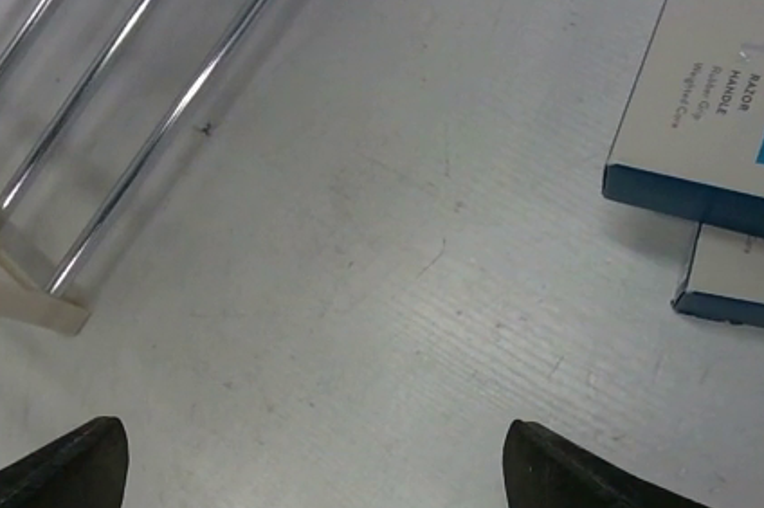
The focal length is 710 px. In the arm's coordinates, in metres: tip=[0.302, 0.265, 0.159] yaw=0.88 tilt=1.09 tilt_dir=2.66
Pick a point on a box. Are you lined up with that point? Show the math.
Box: pixel (745, 281)
Where the gripper would land if lowered straight down: (445, 446)
Gap right in the picture ≈ 0.108 m
Gap up in the picture ≈ 0.053 m
Picture right, in the arm's axes = (cos(yaw), sin(yaw)) = (cos(0.88), sin(0.88)) = (0.637, 0.771)
Picture up, in the arm's axes = (-sin(yaw), cos(yaw)) = (-0.771, 0.637)
Move = gap right × picture right + gap up × picture up = 0.108 × (0.637, 0.771) + 0.053 × (-0.771, 0.637) = (0.028, 0.117) m
Target = tip + move = (0.302, 0.265) + (0.028, 0.117) = (0.330, 0.382) m
Length of the move = √(0.028² + 0.117²) = 0.120 m
Lined up (within 0.02 m)? 0.120 ≥ 0.02, so no
